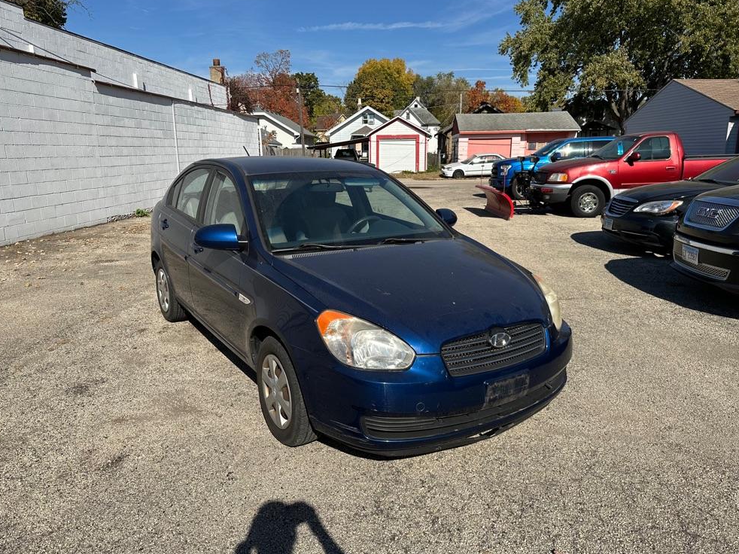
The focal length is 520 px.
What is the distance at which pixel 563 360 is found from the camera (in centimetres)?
299

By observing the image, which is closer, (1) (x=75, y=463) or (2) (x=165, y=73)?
(1) (x=75, y=463)

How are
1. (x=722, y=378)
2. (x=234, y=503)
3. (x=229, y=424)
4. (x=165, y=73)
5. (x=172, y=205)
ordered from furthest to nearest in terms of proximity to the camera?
(x=165, y=73), (x=172, y=205), (x=722, y=378), (x=229, y=424), (x=234, y=503)

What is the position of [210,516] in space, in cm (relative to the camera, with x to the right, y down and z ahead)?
(-76, 114, 248)

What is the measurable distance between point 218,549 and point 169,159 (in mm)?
14120

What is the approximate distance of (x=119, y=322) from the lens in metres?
5.16

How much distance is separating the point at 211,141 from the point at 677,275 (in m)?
15.1

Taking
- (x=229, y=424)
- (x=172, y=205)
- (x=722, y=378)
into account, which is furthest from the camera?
(x=172, y=205)

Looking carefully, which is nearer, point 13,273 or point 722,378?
point 722,378

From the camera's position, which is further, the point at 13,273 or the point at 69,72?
the point at 69,72

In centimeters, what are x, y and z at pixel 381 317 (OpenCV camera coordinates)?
(6, 20, 260)

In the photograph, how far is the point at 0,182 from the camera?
8.50 meters

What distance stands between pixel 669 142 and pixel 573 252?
210 inches

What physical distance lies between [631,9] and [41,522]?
130ft

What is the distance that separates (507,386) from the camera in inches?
104

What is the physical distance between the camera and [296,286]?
2.86 m

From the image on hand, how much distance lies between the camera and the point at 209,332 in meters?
4.25

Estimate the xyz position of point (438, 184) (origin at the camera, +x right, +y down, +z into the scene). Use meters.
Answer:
(3.54, -4.78, 26.95)

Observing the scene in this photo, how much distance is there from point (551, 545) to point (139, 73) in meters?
21.7

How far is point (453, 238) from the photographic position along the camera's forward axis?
12.8ft

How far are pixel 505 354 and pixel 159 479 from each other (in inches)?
76.1

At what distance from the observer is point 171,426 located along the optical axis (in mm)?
3291

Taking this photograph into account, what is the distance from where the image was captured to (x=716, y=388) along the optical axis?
12.5ft
